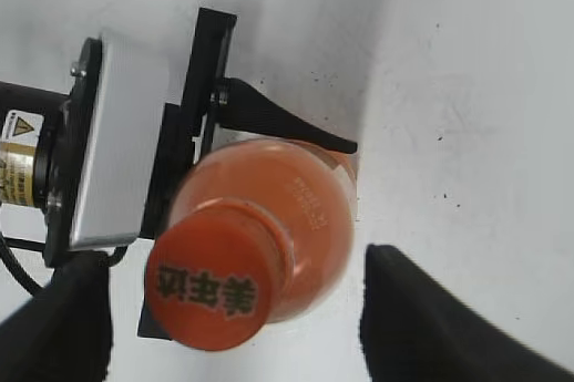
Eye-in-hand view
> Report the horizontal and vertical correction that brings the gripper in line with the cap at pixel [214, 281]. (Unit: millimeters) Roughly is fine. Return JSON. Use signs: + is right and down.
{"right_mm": -5, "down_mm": -8}
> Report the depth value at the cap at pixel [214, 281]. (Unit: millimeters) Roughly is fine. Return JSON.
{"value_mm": 111}
